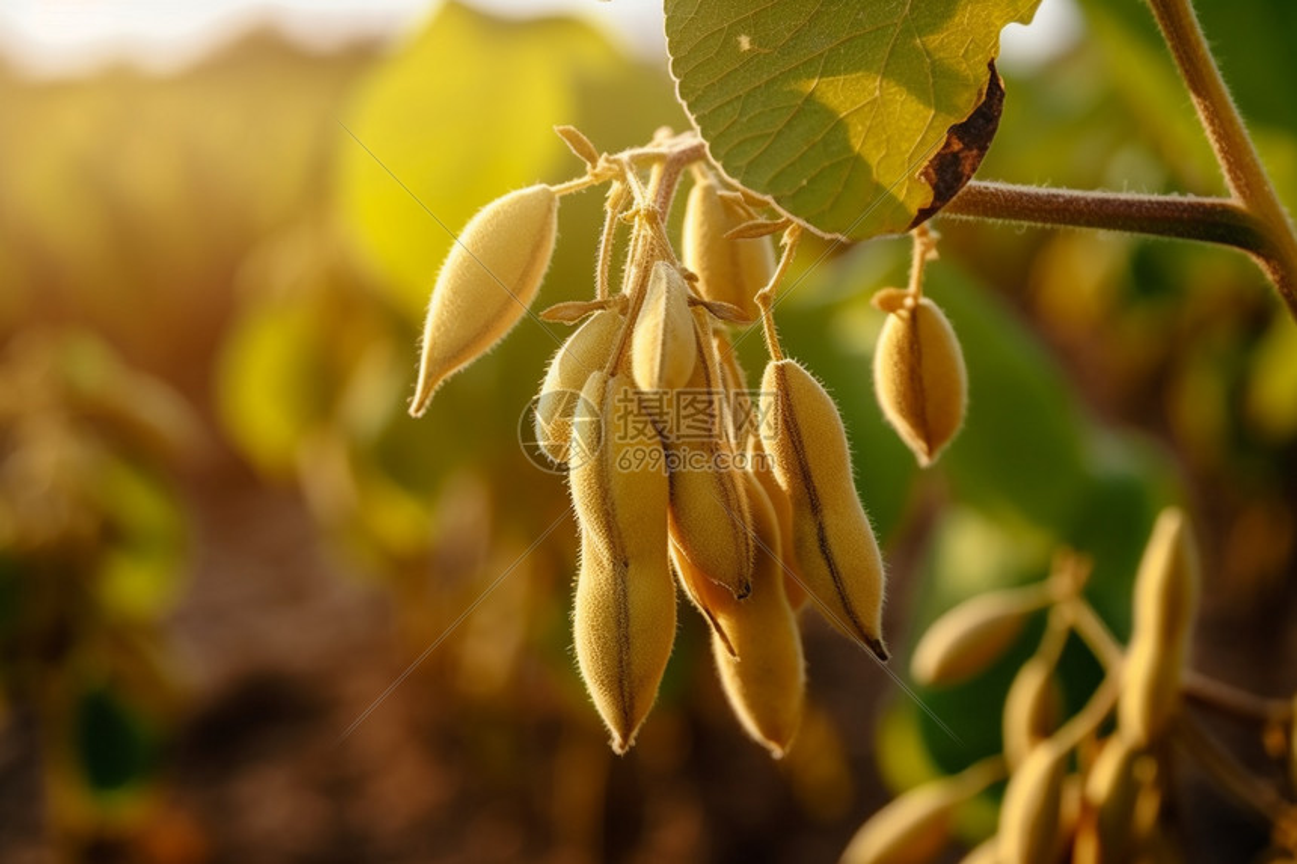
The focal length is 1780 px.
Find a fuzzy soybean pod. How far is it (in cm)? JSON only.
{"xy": [620, 555], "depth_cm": 22.5}
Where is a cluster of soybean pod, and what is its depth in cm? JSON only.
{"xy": [677, 480], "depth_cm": 22.5}
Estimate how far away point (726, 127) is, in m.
0.223
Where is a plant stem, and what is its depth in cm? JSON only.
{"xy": [1116, 214], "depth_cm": 23.5}
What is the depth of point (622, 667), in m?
0.230
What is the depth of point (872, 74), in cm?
22.2
